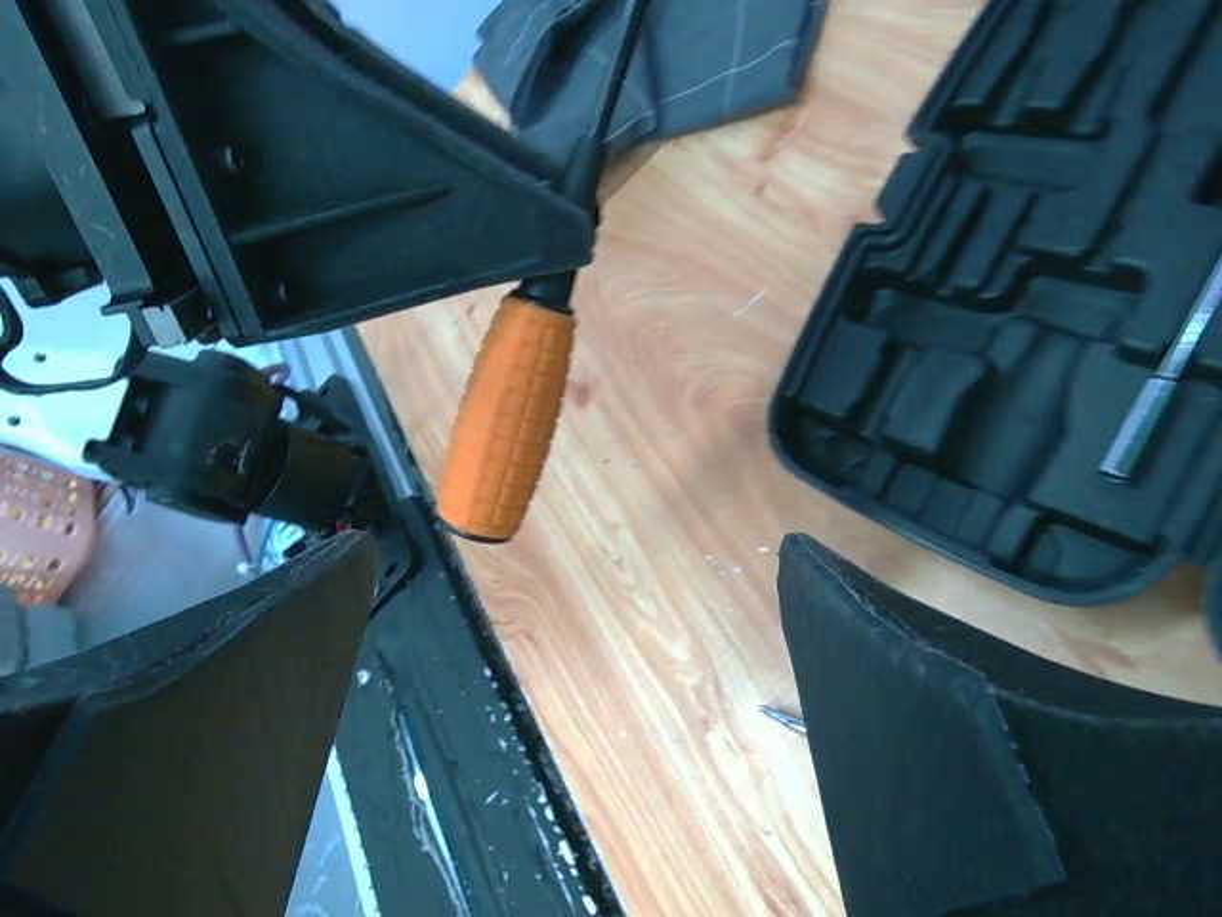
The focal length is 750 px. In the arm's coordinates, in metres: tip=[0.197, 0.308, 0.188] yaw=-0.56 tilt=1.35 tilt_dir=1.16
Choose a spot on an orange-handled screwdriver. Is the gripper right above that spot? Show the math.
Orange-handled screwdriver: pixel (510, 402)
Spot straight below the gripper: (849, 668)
Offset right in the picture ≈ -0.022 m
Offset up in the picture ≈ 0.043 m
Picture right, in the arm's axes = (cos(yaw), sin(yaw)) = (cos(-0.56), sin(-0.56)) = (0.847, -0.531)
Picture up, in the arm's axes = (-sin(yaw), cos(yaw)) = (0.531, 0.847)
Move = offset right × picture right + offset up × picture up = -0.022 × (0.847, -0.531) + 0.043 × (0.531, 0.847) = (0.004, 0.048) m
New position = tip + move = (0.197, 0.308) + (0.004, 0.048) = (0.201, 0.356) m
Distance to move = √(0.004² + 0.048²) = 0.048 m
Lined up (within 0.02 m)? 0.048 ≥ 0.02, so no
